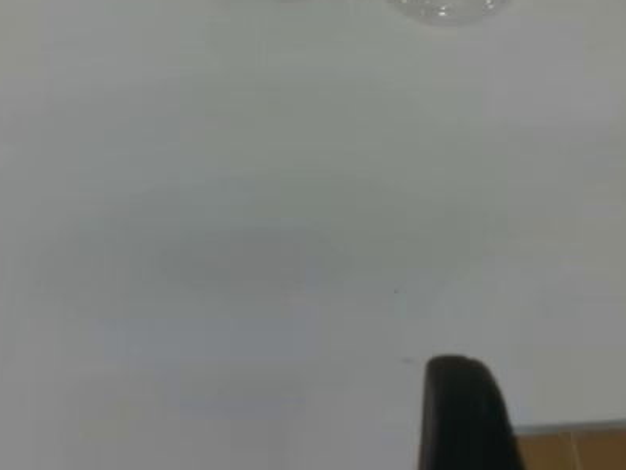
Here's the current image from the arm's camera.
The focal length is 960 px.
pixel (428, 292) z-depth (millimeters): 500
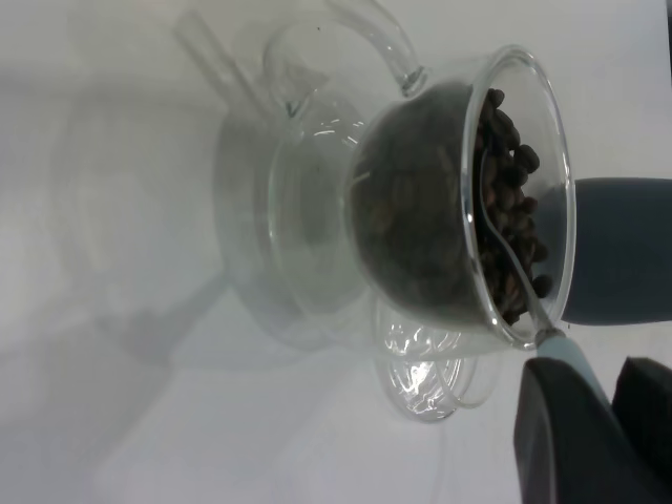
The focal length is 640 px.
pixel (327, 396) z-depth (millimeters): 249
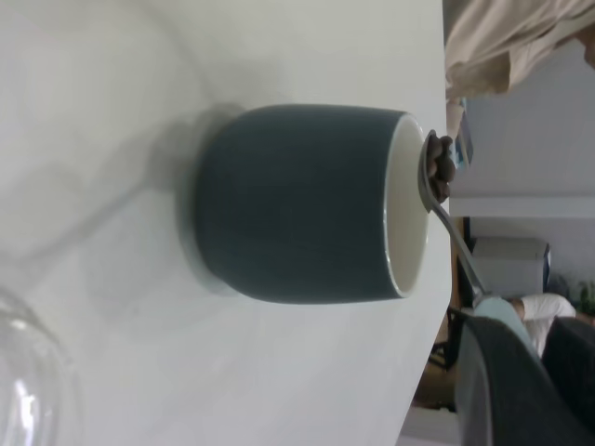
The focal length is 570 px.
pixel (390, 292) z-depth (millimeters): 234
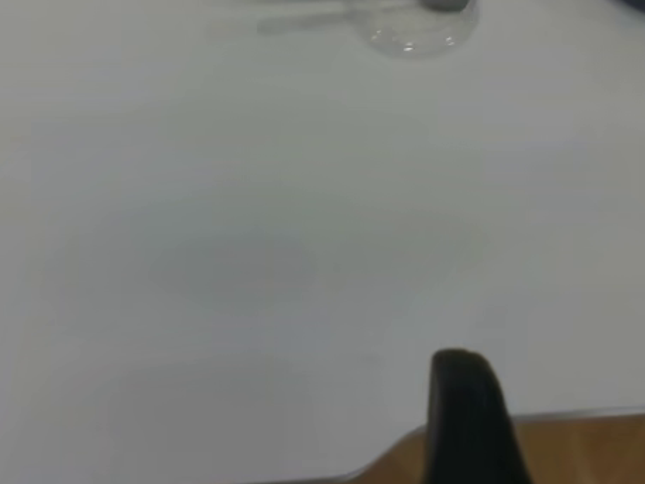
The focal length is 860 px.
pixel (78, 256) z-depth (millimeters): 494
